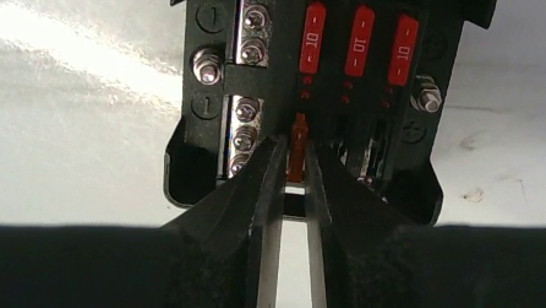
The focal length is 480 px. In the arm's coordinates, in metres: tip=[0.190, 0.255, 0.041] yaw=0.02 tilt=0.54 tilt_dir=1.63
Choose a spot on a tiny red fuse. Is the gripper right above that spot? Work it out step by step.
Tiny red fuse: at (364, 17)
Going straight down, the gripper lands at: (285, 147)
Offset right in the picture ≈ 0.023 m
Offset up in the picture ≈ 0.041 m
Picture right, in the arm's axes = (cos(yaw), sin(yaw)) = (cos(0.02), sin(0.02)) = (1.000, 0.020)
Picture up, in the arm's axes = (-sin(yaw), cos(yaw)) = (-0.020, 1.000)
Move = offset right × picture right + offset up × picture up = 0.023 × (1.000, 0.020) + 0.041 × (-0.020, 1.000) = (0.022, 0.041) m
Target = tip + move = (0.190, 0.255) + (0.022, 0.041) = (0.212, 0.296) m
Length of the move = √(0.022² + 0.041²) = 0.047 m
Lined up (within 0.02 m)? 0.047 ≥ 0.02, so no
